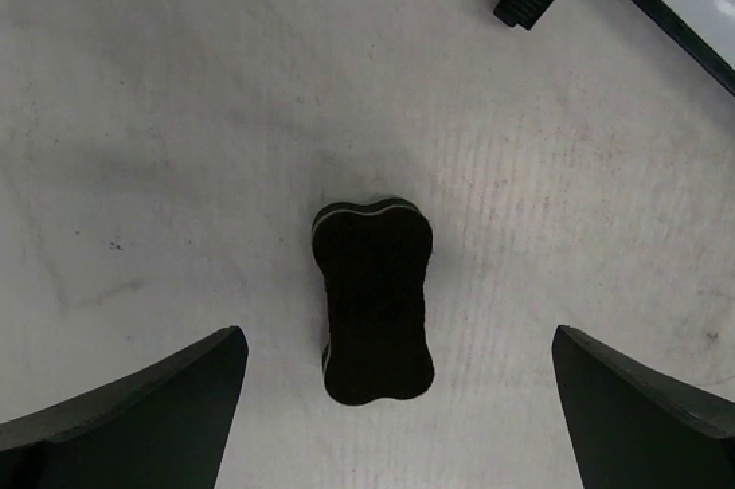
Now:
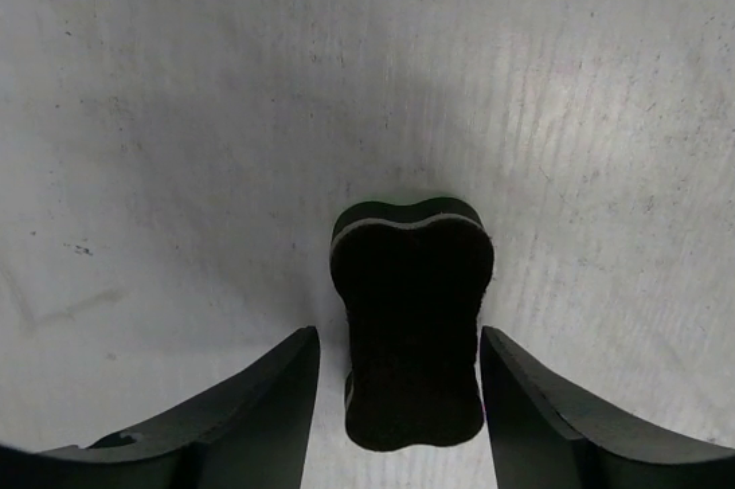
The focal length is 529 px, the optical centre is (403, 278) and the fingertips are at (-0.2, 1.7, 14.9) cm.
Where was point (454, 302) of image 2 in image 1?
[406, 274]
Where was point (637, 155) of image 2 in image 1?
[532, 166]
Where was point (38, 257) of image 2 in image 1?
[78, 252]
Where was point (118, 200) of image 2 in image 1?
[147, 205]
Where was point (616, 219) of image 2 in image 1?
[522, 215]
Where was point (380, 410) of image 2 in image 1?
[352, 366]
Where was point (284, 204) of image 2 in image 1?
[274, 207]
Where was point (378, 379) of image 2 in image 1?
[350, 338]
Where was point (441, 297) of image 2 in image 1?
[396, 268]
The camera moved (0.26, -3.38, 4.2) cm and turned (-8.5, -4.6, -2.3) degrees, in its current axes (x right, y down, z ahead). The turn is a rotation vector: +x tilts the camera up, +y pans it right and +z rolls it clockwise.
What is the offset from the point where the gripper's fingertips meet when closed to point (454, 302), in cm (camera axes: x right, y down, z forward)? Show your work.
Match in image 1: (406, 274)
Lens distortion: small
With the camera's turn undone = (406, 274) rotated by (8.5, 4.6, 2.3) degrees = (451, 196)
Parallax in y = 196 - 302 = -106 px
Pixels from centre = 196 - 278 = -82 px
Depth = (focal length × move down - pixels from centre × move ahead) / parallax = (529 × (-3.38) - (-82) × 4.2) / (-106) = (-1788.02 - (-344.4)) / (-106) = -1443.62 / (-106) = 13.6 cm
Right of the camera = (x - centre x) × depth / focal length = (454 - 403) × 13.6 / 529 = 1.3 cm
Down from the camera = (y - centre y) × depth / focal length = (302 - 278) × 13.6 / 529 = 0.6 cm
From the fingertips = (right, down, depth) - fingertips = (1.3, 0.6, 13.6) - (-0.2, 1.7, 14.9) = (1.5, -1.1, -1.3) cm
Would closing now pinch that exact spot? maybe
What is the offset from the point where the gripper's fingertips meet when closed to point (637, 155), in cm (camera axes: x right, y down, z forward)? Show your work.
Match in image 1: (532, 166)
Lens distortion: small
With the camera's turn undone = (532, 166) rotated by (8.5, 4.6, 2.3) degrees = (591, 83)
Parallax in y = 83 - 155 = -72 px
Pixels from centre = 83 - 278 = -195 px
Depth = (focal length × move down - pixels from centre × move ahead) / parallax = (529 × (-3.38) - (-195) × 4.2) / (-72) = (-1788.02 - (-819)) / (-72) = -969.02 / (-72) = 13.5 cm
Right of the camera = (x - centre x) × depth / focal length = (637 - 403) × 13.5 / 529 = 6.0 cm
Down from the camera = (y - centre y) × depth / focal length = (155 - 278) × 13.5 / 529 = -3.1 cm
From the fingertips = (right, down, depth) - fingertips = (6.0, -3.1, 13.5) - (-0.2, 1.7, 14.9) = (6.2, -4.8, -1.4) cm
Would closing now pinch that exact spot? no
